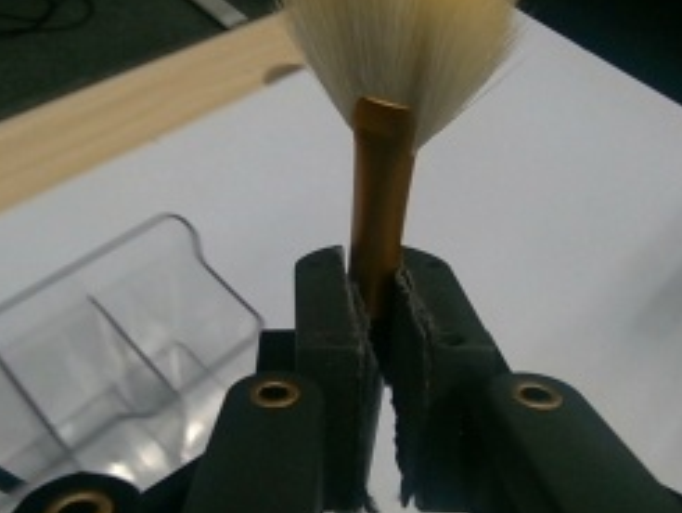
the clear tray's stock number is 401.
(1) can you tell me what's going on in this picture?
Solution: a dark robot gripper is holding a fan-shaped brush with pale bristles above a white surface, with a clear divided tray off to the left.
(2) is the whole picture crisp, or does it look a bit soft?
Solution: it looks a bit soft and grainy rather than crisp.
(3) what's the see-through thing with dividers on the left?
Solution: it's a clear plastic tray with compartments.
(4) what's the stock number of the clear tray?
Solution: it's 401.
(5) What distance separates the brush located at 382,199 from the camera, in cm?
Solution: 9.3 centimeters.
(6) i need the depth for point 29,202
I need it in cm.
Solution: 35.8 centimeters.
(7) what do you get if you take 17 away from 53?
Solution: 36
